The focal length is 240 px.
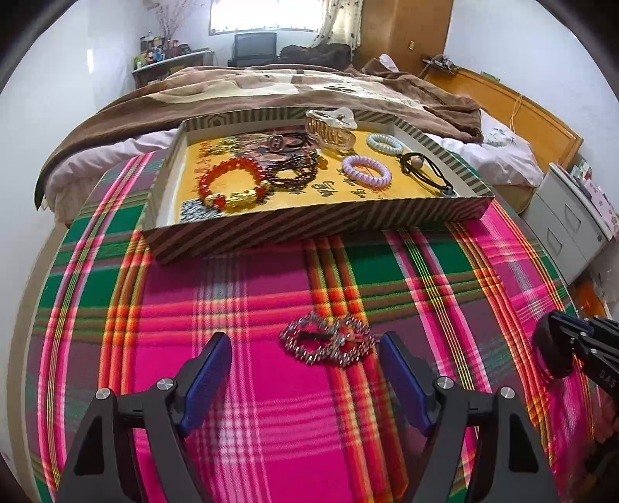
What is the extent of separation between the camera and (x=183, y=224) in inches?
4.88

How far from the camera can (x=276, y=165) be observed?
213 millimetres

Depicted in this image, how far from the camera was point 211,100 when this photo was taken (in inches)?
21.04

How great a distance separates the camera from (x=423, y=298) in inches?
5.85

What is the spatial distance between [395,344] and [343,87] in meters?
1.123

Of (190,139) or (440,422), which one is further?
(190,139)

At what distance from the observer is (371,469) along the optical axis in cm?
8.4

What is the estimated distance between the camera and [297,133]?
0.274 meters

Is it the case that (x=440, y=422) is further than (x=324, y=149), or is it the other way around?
(x=324, y=149)

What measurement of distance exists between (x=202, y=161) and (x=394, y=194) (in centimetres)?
20.8

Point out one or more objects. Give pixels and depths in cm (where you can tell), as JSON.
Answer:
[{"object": "rhinestone hair clip", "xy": [329, 343], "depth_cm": 12.3}, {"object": "purple coil tie", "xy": [366, 170]}, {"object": "red bead bracelet", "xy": [232, 182]}, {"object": "striped tray", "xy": [310, 226], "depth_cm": 15.7}, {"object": "brown blanket", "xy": [310, 89]}]

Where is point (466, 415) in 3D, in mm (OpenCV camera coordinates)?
(52, 47, 53)

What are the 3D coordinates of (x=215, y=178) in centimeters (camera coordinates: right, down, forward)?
(-8.8, -8.9, 20.5)

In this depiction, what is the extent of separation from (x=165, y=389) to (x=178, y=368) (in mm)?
47

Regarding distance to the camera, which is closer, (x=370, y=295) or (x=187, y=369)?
(x=187, y=369)

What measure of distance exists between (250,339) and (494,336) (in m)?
0.171

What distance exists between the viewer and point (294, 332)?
125mm

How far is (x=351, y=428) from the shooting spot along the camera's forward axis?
98 mm
